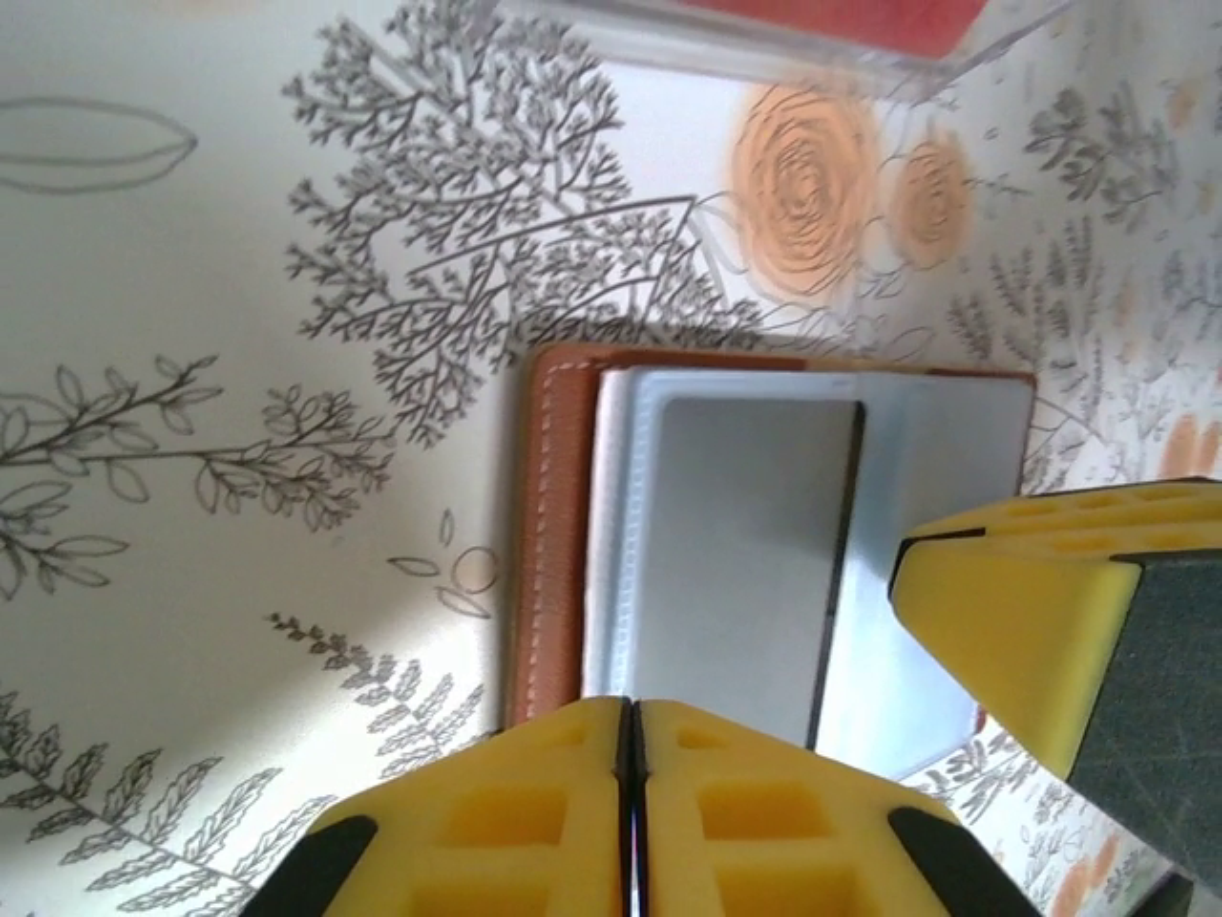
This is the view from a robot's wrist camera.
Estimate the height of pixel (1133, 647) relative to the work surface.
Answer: It's 6.2 cm up.
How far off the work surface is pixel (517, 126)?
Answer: It's 0.0 cm up.
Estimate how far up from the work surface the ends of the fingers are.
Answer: I'd estimate 2.9 cm.
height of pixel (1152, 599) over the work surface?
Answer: It's 6.2 cm up.
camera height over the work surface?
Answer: The camera is at 9.4 cm.
